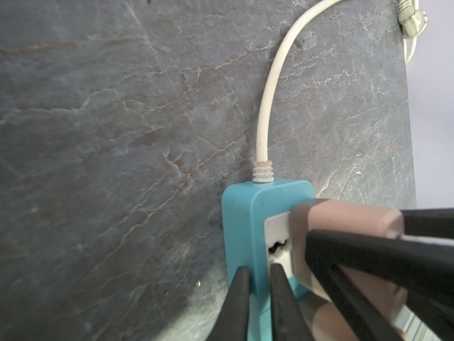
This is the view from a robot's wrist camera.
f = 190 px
A horizontal scan of the image sees the pink plug @ <347, 218> before the blue socket strip @ <245, 212>. At which edge, right or left, does the scan finish? Answer: Left
If the blue socket strip @ <245, 212> were pushed straight toward the pink plug @ <347, 218>, which way would it move from the camera's view, left or right? Answer: Right
